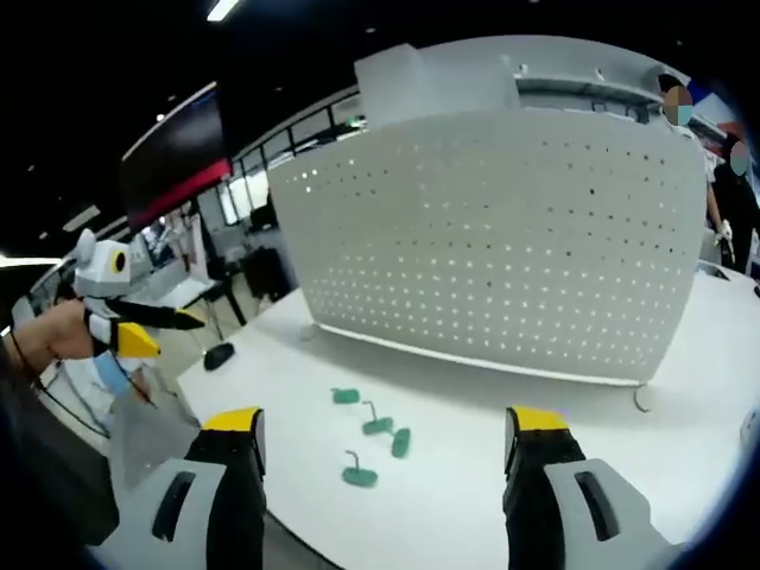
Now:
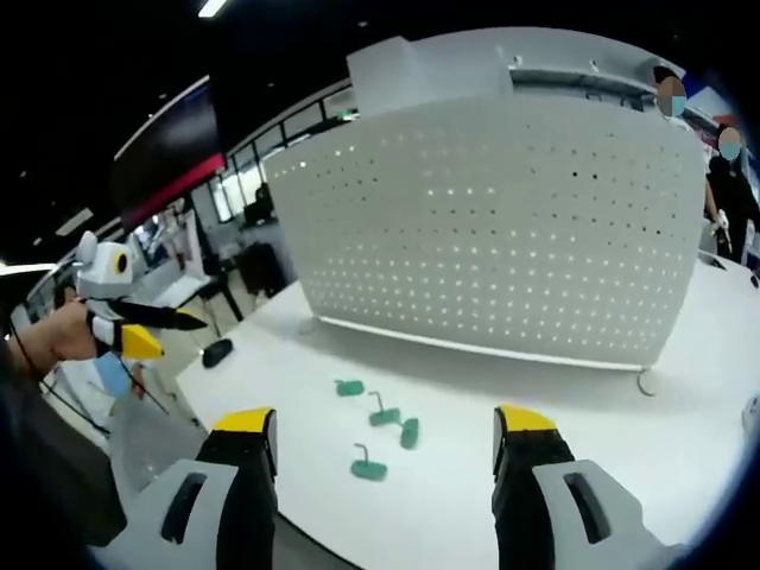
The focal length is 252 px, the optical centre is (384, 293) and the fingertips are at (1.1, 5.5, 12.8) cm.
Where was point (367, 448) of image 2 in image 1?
[358, 455]
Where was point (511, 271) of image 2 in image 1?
[506, 285]
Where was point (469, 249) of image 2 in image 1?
[465, 263]
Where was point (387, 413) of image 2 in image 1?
[380, 422]
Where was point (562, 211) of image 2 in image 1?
[559, 226]
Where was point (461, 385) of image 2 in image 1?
[455, 397]
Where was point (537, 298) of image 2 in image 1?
[532, 312]
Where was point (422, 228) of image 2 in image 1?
[418, 240]
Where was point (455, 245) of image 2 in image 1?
[451, 258]
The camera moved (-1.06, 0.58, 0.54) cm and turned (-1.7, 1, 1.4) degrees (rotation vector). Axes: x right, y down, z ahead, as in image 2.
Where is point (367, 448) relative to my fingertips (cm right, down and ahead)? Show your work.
Same point in image 1: (358, 455)
Lens distortion: too large to triangulate
Depth by eye ≈ 28.4 cm
Right of the camera ≈ -2.2 cm
Down from the camera ≈ 20.2 cm
Offset = (right, down, depth) − fingertips = (-2.2, 20.2, 28.4) − (1.1, 5.5, 12.8) = (-3.3, 14.7, 15.6) cm
Would closing now pinch that exact spot? no
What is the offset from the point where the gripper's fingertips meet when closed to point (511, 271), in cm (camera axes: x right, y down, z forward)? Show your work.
Same point in image 1: (506, 285)
Lens distortion: too large to triangulate
Depth by eye ≈ 29.8 cm
Right of the camera ≈ 16.4 cm
Down from the camera ≈ -2.9 cm
Offset = (right, down, depth) − fingertips = (16.4, -2.9, 29.8) − (1.1, 5.5, 12.8) = (15.3, -8.4, 17.0) cm
Would closing now pinch that exact spot? no
